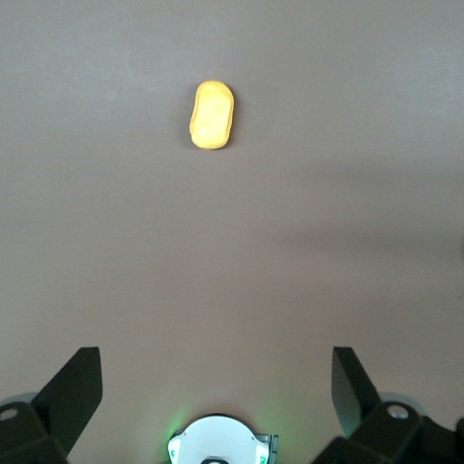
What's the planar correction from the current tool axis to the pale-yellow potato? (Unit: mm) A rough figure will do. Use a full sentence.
The planar move that aligns the end effector with the pale-yellow potato is 27 mm to the left and 176 mm up.
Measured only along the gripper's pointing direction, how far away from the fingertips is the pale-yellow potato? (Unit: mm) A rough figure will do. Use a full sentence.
The gripper's remaining advance to be level with the pale-yellow potato is 386 mm.
